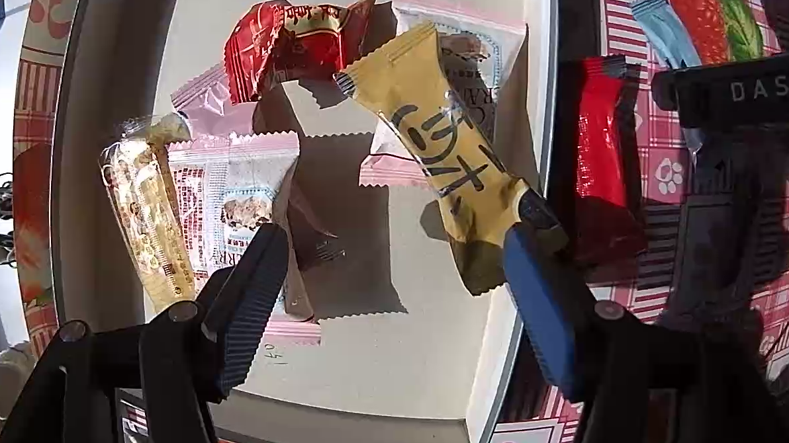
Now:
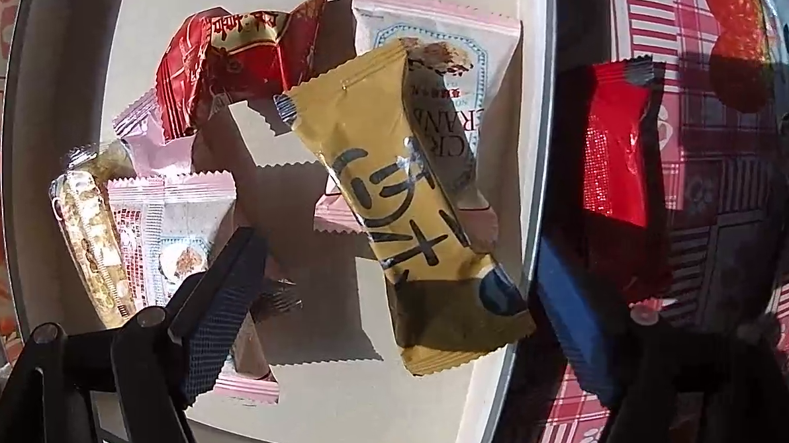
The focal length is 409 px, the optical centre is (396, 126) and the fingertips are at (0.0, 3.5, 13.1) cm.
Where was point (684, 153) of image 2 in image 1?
[653, 139]
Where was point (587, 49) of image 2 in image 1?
[571, 49]
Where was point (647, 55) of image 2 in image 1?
[620, 55]
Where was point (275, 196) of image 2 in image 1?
[322, 161]
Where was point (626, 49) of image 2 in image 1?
[604, 51]
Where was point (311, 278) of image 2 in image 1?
[350, 235]
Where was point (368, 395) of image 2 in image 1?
[395, 348]
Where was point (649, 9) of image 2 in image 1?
[623, 20]
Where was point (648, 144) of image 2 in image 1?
[622, 129]
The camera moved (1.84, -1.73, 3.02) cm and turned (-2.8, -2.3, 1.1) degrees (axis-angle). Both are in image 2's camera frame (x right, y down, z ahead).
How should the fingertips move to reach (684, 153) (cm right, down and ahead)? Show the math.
Match in image 1: (653, 139)
Lens distortion: too large to triangulate
Depth by eye ≈ 13.6 cm
Right of the camera ≈ 11.7 cm
Down from the camera ≈ 1.1 cm
Offset = (right, down, depth) - fingertips = (11.7, 1.1, 13.6) - (0.0, 3.5, 13.1) = (11.7, -2.4, 0.5) cm
Between the fingers? no
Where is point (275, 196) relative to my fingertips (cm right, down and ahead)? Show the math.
Match in image 1: (322, 161)
Lens distortion: small
With the camera's turn undone = (322, 161) rotated by (2.8, 2.3, -1.1) degrees = (340, 142)
Shift in x = 340 - 275 = 65 px
Pixels from centre = 340 - 396 = -56 px
Depth = (focal length · move right - pixels from centre · move ahead) / shift = (409 · 1.84 - (-56) · 3.02) / 65 = (752.56 - (-169.12)) / 65 = 921.68 / 65 = 14.2 cm
Right of the camera ≈ -4.4 cm
Down from the camera ≈ 2.5 cm
Offset = (right, down, depth) - fingertips = (-4.4, 2.5, 14.2) - (0.0, 3.5, 13.1) = (-4.4, -1.0, 1.1) cm
Between the fingers? maybe
